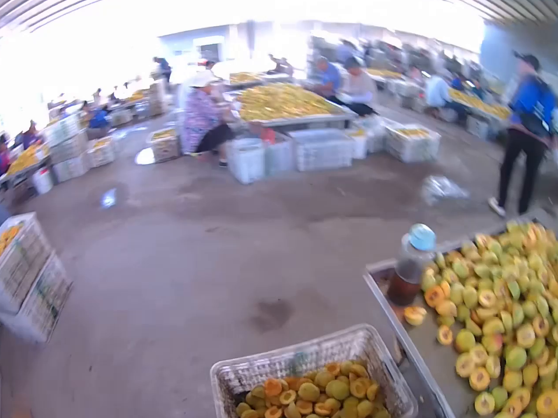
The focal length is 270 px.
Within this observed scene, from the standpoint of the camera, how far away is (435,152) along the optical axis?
8.249ft

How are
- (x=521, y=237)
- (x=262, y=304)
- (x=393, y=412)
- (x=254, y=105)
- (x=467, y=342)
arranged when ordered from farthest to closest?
(x=254, y=105) > (x=262, y=304) > (x=521, y=237) > (x=393, y=412) > (x=467, y=342)

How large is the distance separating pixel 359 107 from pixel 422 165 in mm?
1037

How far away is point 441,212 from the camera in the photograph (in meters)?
1.85

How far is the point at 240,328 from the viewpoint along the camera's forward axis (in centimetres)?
111.3

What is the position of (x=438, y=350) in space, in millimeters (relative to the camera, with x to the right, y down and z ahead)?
(457, 406, 596)

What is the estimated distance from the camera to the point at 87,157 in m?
2.63

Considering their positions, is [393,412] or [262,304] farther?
[262,304]

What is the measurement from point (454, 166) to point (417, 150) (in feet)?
1.45

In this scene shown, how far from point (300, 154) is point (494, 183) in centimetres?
192.6

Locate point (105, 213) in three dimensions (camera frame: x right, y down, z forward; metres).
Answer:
(-1.499, 0.022, 1.978)

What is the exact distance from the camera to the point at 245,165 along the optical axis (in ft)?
7.32

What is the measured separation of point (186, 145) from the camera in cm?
260.4

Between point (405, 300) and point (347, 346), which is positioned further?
point (347, 346)

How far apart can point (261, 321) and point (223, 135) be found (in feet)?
6.17

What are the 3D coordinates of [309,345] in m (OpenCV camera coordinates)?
(0.092, 0.421, 0.751)

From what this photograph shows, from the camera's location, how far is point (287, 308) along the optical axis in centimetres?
120.0

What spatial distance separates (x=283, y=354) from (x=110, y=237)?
1520mm

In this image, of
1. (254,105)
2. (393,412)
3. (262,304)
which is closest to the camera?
(393,412)

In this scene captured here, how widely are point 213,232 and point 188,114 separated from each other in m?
1.52

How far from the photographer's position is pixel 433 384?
43.7cm

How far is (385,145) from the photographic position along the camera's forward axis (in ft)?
8.90
